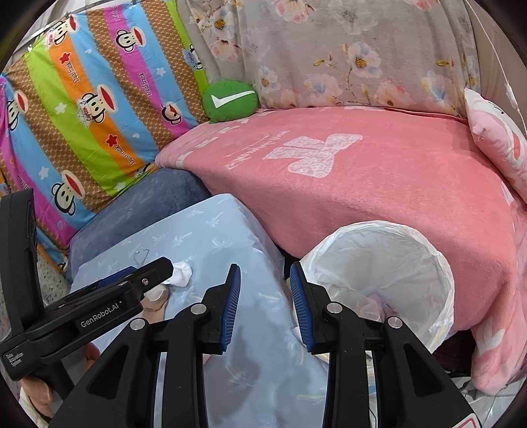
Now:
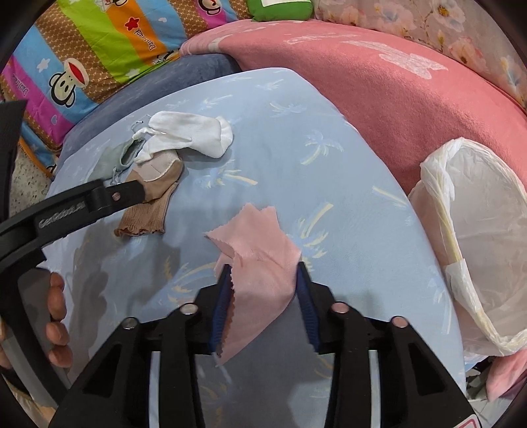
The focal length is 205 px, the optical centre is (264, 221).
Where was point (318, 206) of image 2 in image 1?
hidden
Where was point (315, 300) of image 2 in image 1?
on the gripper
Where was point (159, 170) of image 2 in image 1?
[157, 295]
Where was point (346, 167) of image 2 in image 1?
[246, 284]
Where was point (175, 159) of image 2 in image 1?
[164, 289]
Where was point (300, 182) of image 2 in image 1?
hidden
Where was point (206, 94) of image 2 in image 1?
[176, 230]
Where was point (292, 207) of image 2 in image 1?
hidden
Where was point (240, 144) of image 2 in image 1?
[196, 276]
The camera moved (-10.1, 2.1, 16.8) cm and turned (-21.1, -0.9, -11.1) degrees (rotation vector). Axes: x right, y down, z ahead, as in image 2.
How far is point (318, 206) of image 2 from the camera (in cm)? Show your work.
In image 1: hidden, so can't triangulate
Depth ≈ 14.4 cm
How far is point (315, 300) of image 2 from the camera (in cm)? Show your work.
In image 1: it moves with the camera, so can't triangulate
Depth ≈ 8.3 cm
